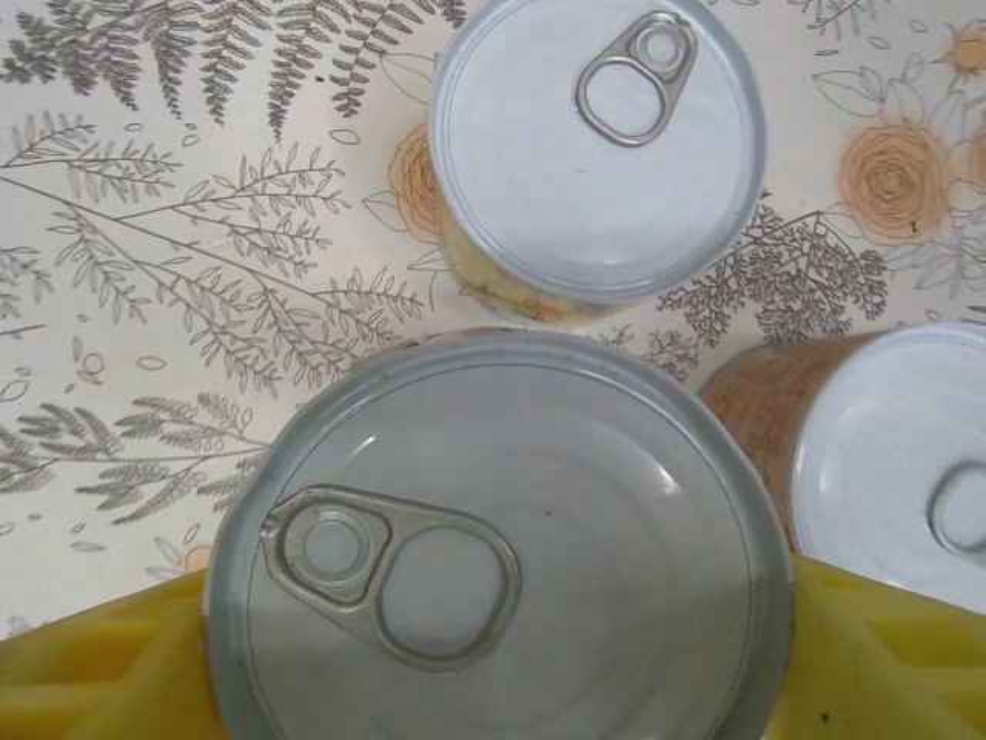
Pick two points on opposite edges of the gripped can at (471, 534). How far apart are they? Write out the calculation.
True size ≈ 7.1 cm
Opposite edges: (219, 534), (780, 534)
Apparent size = 780 − 219 = 561 px
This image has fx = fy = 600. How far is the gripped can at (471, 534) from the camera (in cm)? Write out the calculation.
Distance from the camera = focal length × true size ÷ apparent size = 600 × 7.1 ÷ 561 = 7.6 cm
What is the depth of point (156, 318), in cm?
17.9
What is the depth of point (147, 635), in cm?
7.0
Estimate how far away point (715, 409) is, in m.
0.173
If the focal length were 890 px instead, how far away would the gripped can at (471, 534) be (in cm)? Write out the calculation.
Distance from the camera = focal length × true size ÷ apparent size = 890 × 7.1 ÷ 561 = 11.3 cm
